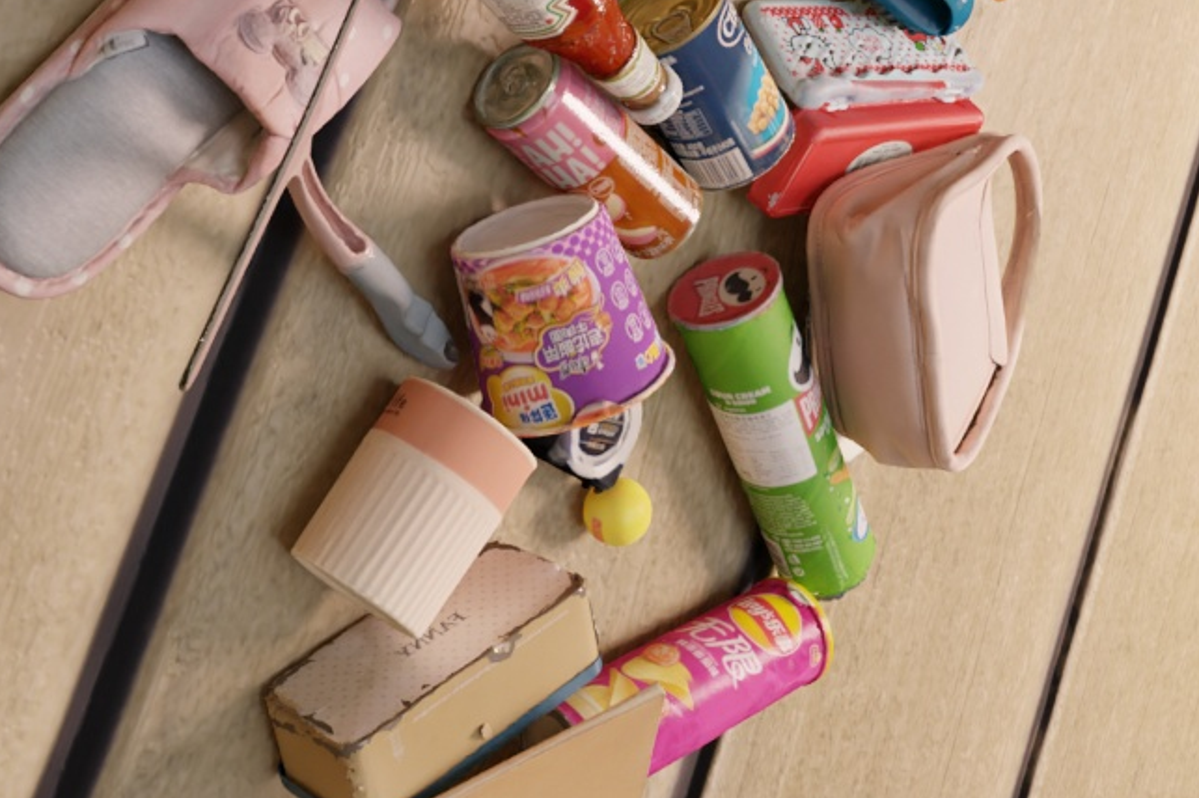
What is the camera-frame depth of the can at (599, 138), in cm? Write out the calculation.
Edges: (487, 63), (690, 235)
True size parallel to the image plane ≈ 14.6 cm
Size in the image = √((690 − 487)² + (235 − 63)²) = 266 px
Focal length ≈ 1710 px
Depth = focal length × true size ÷ size in the image = 1710 × 14.6 ÷ 266 = 93.9 cm
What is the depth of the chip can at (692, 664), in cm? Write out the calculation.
Edges: (566, 726), (805, 590)
True size parallel to the image plane ≈ 16.7 cm
Size in the image = √((805 − 566)² + (726 − 590)²) = 275 px
Depth = focal length × true size ÷ size in the image = 1710 × 16.7 ÷ 275 = 103.8 cm
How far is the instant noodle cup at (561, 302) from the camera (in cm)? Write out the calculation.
Edges: (515, 205), (592, 423)
True size parallel to the image plane ≈ 12.2 cm
Size in the image = √((592 − 515)² + (423 − 205)²) = 231 px
Depth = focal length × true size ÷ size in the image = 1710 × 12.2 ÷ 231 = 90.3 cm
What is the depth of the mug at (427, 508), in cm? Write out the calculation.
Edges: (479, 405), (351, 597)
True size parallel to the image plane ≈ 11.9 cm
Size in the image = √((479 − 351)² + (597 − 405)²) = 231 px
Depth = focal length × true size ÷ size in the image = 1710 × 11.9 ÷ 231 = 88.1 cm
